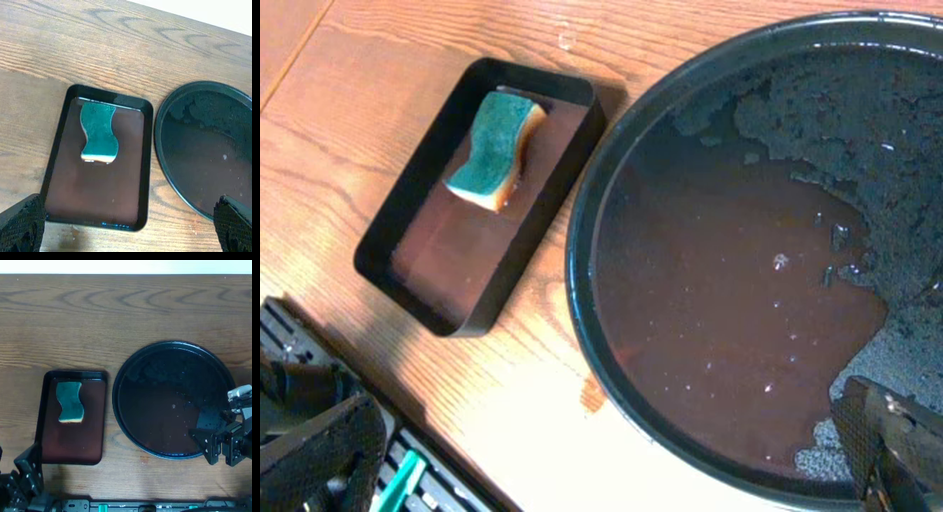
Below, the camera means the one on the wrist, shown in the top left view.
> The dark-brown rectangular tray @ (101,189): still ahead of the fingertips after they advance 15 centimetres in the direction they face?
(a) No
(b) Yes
b
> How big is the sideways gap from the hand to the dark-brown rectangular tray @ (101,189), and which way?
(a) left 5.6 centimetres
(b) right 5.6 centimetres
a
